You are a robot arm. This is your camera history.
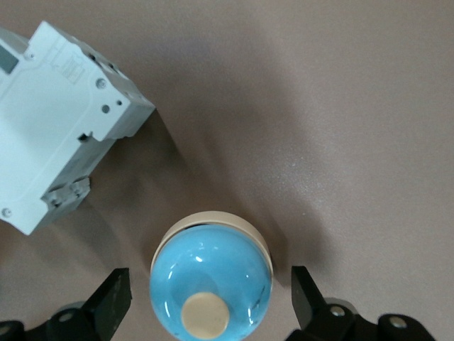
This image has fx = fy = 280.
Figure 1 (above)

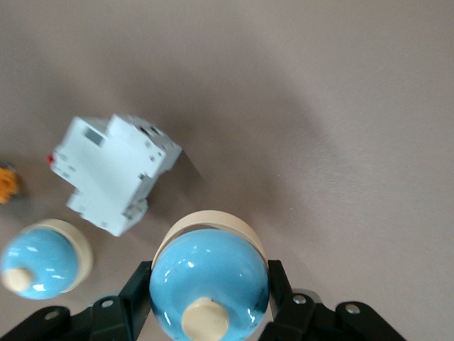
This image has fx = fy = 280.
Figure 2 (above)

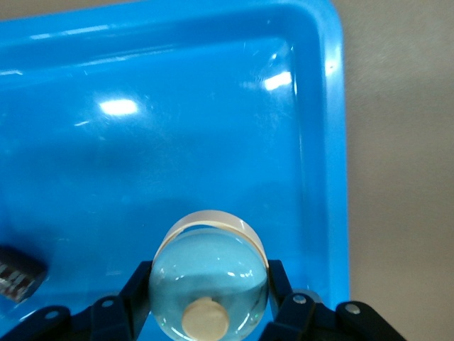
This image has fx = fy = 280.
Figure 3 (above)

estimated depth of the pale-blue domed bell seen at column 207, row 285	11.6 cm.
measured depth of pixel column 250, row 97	20.2 cm.
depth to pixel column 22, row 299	22.5 cm.
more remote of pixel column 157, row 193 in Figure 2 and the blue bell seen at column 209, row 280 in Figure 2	Pixel column 157, row 193 in Figure 2.
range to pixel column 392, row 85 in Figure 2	18.3 cm.
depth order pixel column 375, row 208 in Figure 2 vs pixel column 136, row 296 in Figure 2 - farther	Pixel column 375, row 208 in Figure 2.
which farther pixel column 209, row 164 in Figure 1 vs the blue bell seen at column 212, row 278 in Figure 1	Pixel column 209, row 164 in Figure 1.
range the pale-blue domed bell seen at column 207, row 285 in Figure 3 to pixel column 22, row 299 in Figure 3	20.3 cm.
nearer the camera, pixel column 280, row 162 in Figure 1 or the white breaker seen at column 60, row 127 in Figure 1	The white breaker seen at column 60, row 127 in Figure 1.
